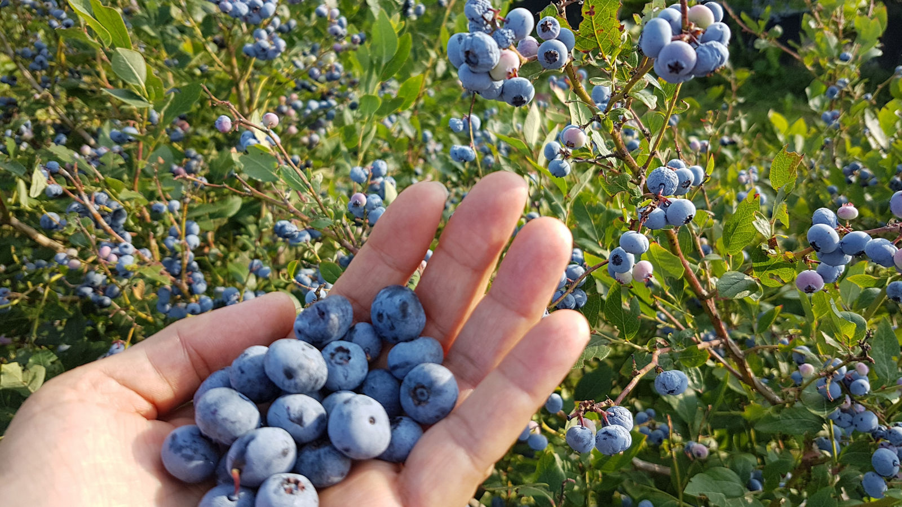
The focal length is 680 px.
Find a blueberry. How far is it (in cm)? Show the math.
Pixel: (261, 454)
Endpoints: (228, 469), (293, 441)
Span in the image = sqrt((293 - 228)^2 + (469 - 441)^2) = 71 px
Real span: about 1.6 cm
Distance = focal length * real span / span in the image = 680 * 1.6 / 71 = 15.3 cm
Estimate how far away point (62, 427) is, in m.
0.160
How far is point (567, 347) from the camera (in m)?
0.153
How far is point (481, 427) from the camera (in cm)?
15.5
